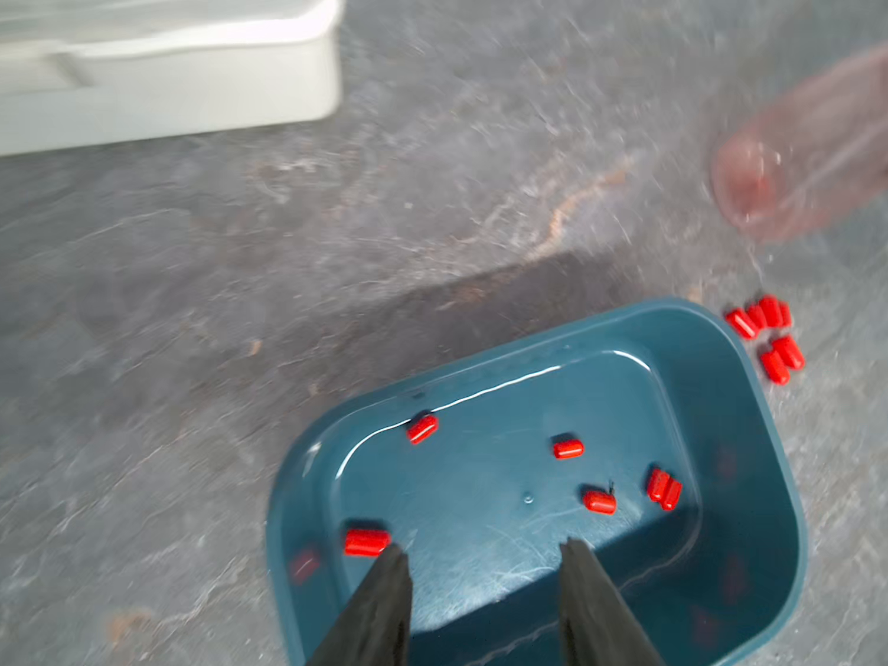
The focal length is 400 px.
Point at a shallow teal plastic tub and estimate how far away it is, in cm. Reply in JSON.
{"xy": [639, 379], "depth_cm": 26.1}
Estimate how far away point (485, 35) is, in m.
0.279
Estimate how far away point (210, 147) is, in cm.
23.2
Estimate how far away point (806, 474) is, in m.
0.283
